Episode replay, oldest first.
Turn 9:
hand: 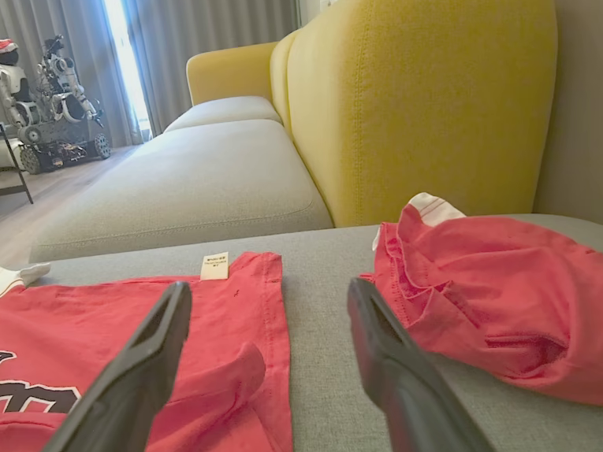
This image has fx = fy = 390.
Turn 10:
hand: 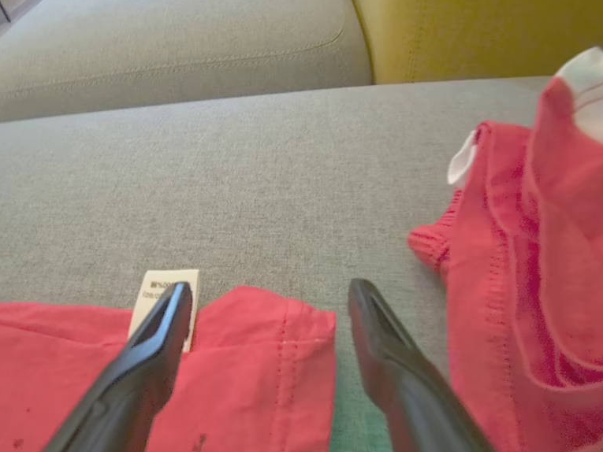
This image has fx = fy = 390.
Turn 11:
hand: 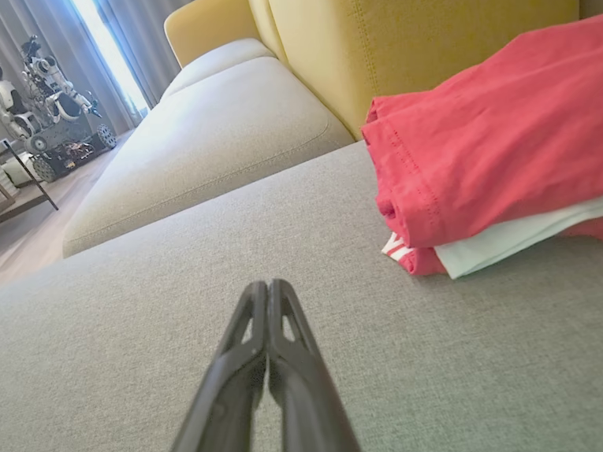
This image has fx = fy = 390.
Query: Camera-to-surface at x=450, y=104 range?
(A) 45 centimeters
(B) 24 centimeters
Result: B
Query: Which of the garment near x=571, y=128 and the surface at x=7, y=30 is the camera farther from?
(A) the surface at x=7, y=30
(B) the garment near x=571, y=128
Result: A
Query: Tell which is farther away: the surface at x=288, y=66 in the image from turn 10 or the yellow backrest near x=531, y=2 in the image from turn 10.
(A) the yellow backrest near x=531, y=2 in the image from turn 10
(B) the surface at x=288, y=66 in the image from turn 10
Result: B
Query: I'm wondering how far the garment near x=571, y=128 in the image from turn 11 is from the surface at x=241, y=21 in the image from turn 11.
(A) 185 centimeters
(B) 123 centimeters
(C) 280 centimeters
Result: C
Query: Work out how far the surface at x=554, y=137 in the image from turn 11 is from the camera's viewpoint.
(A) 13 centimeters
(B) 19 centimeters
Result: B
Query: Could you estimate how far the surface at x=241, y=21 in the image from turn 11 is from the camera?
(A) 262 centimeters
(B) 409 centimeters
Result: A
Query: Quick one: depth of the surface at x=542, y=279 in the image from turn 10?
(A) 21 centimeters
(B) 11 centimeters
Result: B
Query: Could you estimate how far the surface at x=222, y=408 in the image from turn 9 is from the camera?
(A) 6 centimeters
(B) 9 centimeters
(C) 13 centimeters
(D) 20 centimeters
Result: D
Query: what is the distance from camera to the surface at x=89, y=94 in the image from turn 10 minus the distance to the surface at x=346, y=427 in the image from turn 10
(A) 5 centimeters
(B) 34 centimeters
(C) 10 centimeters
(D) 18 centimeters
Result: B
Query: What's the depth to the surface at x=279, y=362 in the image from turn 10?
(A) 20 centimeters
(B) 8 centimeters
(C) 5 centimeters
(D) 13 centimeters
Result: D
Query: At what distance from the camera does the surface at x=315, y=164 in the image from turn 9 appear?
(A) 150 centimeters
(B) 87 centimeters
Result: B
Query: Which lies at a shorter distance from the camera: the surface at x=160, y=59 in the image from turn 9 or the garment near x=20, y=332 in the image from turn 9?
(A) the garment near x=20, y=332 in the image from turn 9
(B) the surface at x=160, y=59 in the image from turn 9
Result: A
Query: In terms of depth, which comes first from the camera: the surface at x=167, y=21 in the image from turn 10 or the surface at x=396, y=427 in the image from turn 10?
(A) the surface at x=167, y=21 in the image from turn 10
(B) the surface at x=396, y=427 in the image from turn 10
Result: B
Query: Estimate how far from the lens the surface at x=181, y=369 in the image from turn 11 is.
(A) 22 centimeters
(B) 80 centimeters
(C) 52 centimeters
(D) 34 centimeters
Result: A
